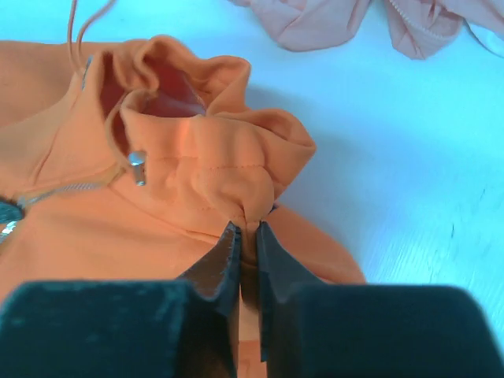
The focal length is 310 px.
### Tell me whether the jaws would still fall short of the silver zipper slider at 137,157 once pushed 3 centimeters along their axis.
Yes.

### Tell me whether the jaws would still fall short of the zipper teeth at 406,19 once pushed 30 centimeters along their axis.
No.

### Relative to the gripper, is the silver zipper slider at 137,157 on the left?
Yes.

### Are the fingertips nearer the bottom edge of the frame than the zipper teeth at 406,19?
Yes.

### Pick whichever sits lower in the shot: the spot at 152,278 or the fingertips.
In the shot, the spot at 152,278 appears lower than the fingertips.

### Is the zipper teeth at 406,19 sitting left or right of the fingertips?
I'd say right.

